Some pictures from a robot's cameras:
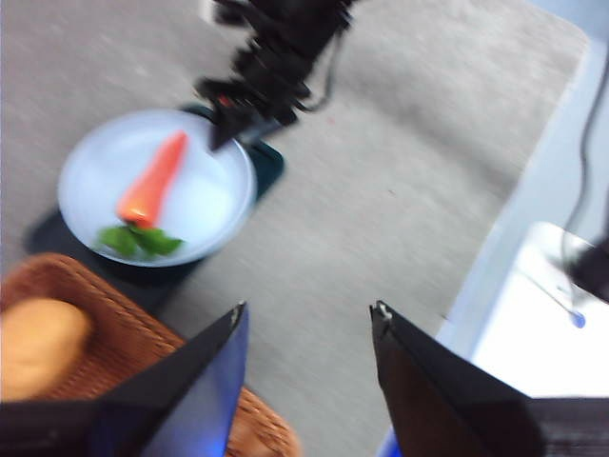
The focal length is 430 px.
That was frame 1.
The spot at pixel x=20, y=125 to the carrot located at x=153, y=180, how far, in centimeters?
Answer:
19.5 centimetres
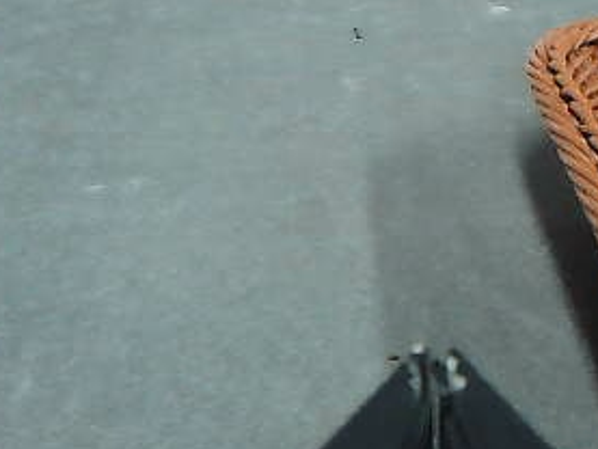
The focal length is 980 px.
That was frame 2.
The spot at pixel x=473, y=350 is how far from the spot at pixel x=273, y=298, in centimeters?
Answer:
7.2 centimetres
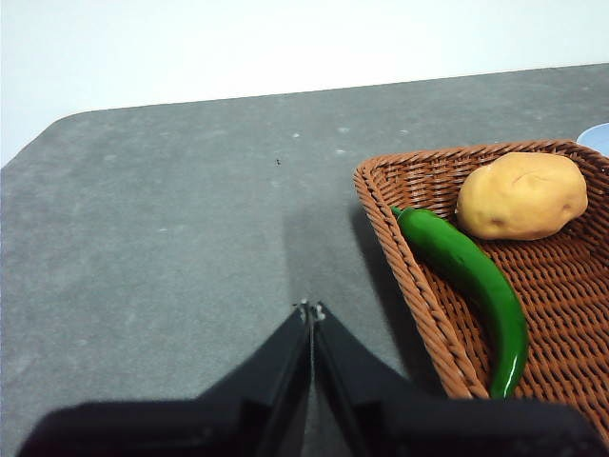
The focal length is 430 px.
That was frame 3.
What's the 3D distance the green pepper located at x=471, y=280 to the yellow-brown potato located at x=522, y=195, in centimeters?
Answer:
7.6 centimetres
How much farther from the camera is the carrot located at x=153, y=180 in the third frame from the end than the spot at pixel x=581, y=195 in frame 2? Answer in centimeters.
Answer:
23.0 centimetres
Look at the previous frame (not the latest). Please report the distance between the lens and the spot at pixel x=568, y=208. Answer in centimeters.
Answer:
34.8 centimetres
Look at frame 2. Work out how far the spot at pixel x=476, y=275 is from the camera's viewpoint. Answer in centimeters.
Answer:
32.5 centimetres
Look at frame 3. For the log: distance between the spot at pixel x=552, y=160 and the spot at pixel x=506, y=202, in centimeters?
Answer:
5.2 centimetres
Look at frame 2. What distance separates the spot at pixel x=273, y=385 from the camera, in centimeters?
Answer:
30.0 centimetres
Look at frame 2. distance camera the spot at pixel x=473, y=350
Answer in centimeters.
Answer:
29.7 centimetres
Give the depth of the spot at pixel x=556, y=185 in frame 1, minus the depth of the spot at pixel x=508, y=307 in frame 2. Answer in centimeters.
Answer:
25.9 centimetres
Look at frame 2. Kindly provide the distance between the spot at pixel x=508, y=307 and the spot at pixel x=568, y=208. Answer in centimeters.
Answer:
5.9 centimetres
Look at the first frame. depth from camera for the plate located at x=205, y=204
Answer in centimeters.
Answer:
49.8 centimetres
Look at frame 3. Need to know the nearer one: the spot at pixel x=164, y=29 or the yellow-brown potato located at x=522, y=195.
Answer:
the yellow-brown potato located at x=522, y=195
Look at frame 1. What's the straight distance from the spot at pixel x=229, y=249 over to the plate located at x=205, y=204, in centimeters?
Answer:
6.5 centimetres
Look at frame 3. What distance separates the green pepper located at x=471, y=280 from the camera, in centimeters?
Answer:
26.3 centimetres
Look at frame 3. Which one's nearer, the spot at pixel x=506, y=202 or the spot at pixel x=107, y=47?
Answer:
the spot at pixel x=506, y=202
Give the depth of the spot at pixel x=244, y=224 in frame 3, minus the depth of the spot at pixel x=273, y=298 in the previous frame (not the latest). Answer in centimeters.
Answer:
5.6 centimetres
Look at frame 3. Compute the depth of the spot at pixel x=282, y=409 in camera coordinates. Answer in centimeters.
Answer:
8.1 centimetres
